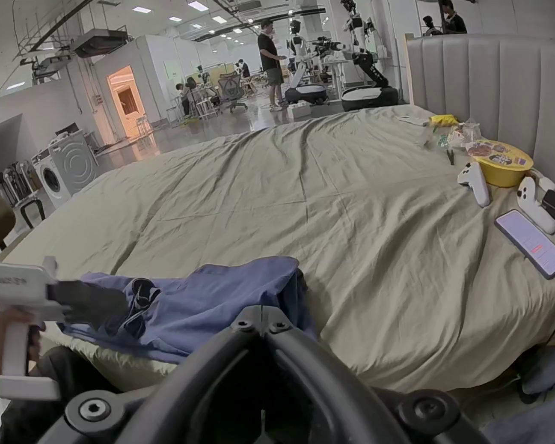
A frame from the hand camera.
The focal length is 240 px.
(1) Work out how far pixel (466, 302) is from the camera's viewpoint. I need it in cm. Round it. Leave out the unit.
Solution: 25
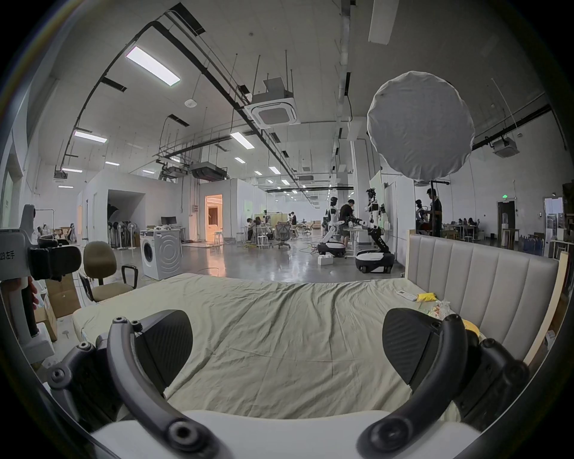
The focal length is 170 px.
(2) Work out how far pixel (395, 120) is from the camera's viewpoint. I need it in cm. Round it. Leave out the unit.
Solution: 86
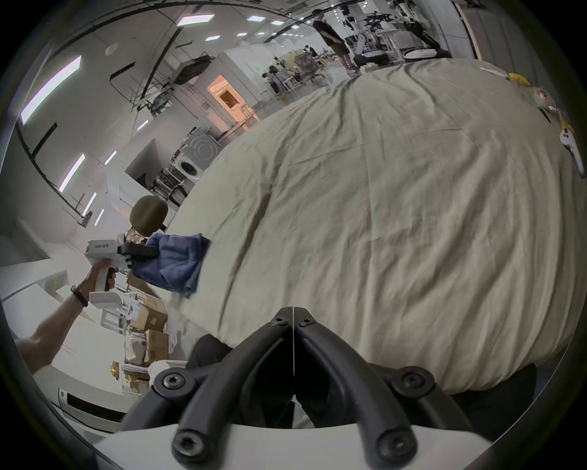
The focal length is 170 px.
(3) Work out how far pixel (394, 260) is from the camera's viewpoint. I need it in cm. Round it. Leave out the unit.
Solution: 16
